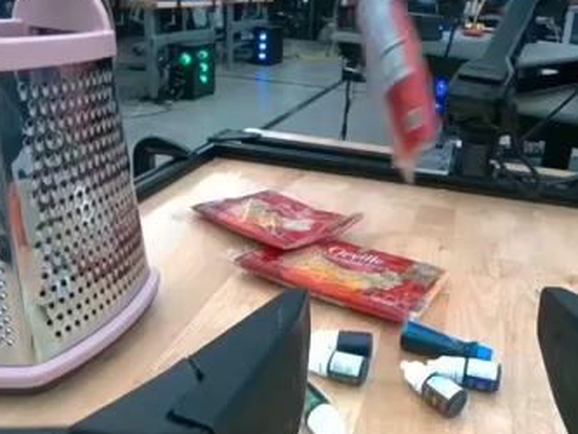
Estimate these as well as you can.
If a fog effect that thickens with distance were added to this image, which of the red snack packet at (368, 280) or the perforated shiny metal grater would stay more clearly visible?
The perforated shiny metal grater.
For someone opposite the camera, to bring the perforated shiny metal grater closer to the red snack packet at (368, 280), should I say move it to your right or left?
Left.
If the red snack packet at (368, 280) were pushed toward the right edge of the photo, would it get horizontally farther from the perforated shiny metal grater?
Yes.
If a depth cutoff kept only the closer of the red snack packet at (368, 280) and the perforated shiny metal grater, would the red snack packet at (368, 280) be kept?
No.
